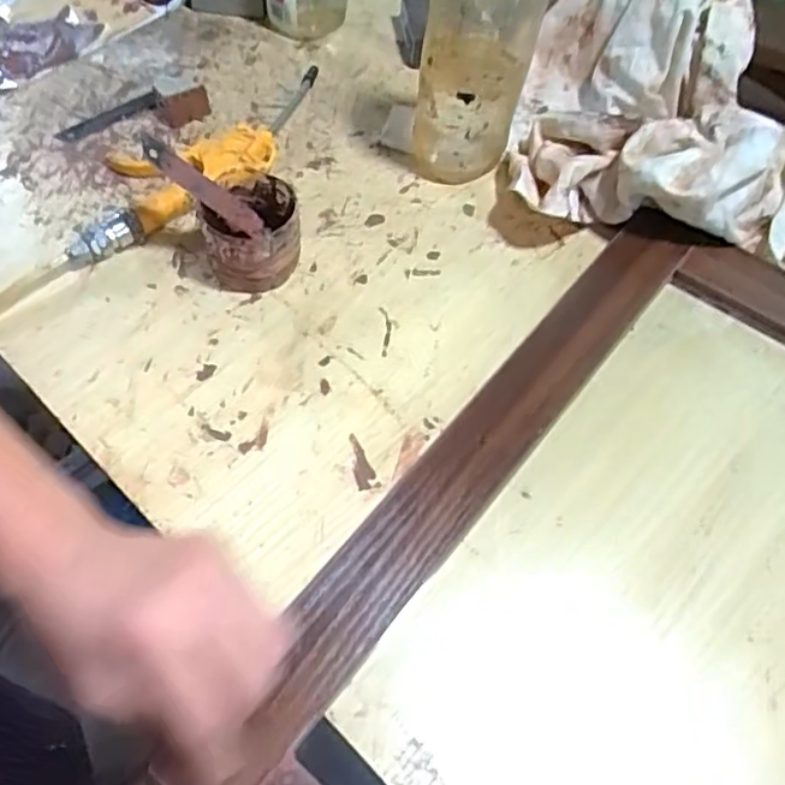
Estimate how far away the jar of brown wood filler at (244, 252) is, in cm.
47.8
